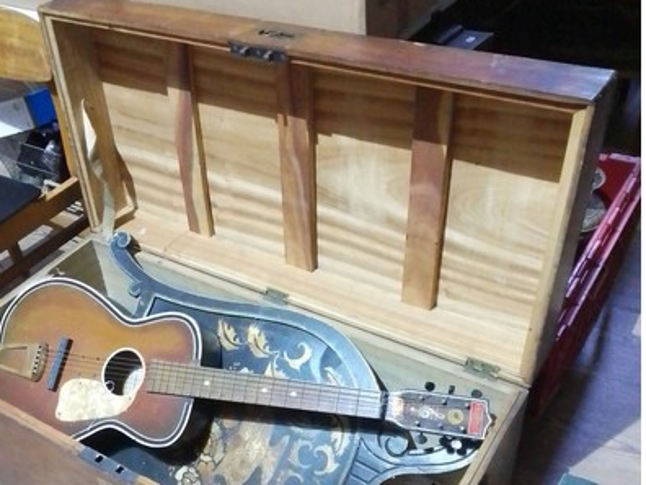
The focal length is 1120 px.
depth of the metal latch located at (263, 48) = 1.87 m
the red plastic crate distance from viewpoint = 2.34 m
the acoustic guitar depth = 2.15 m
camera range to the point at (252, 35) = 1.91 m
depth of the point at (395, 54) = 1.79 m
